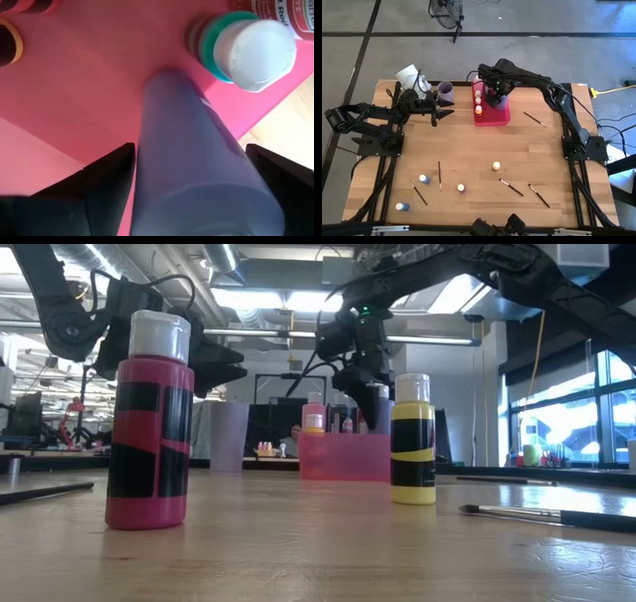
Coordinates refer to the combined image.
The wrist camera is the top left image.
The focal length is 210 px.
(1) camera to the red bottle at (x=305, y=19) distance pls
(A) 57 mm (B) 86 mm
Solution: (B)
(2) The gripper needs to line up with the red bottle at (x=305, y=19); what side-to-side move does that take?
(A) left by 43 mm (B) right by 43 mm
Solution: (B)
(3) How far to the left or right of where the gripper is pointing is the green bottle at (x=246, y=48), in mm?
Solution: Right by 17 mm
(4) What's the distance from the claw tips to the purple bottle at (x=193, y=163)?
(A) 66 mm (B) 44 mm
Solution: (B)
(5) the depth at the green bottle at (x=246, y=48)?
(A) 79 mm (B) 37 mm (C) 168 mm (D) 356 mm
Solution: (A)
